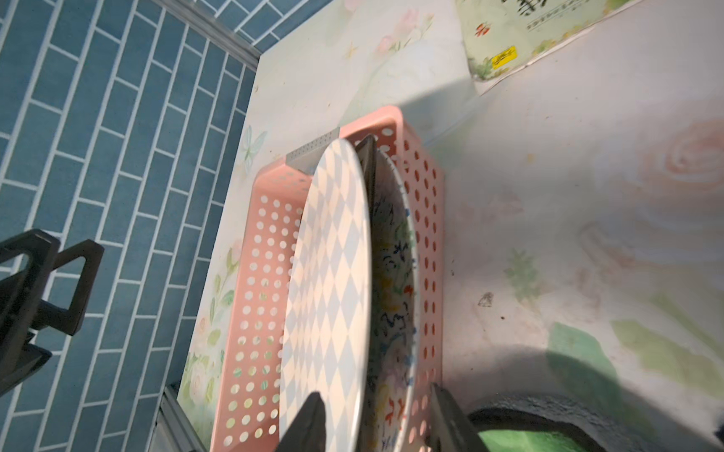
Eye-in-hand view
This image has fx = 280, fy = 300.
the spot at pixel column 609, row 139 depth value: 18.4 cm
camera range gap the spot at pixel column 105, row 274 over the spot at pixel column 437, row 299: 32.2 cm
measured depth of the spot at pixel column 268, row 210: 35.3 cm
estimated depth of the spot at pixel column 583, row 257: 17.7 cm
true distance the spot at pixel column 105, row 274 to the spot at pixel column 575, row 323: 72.0 cm
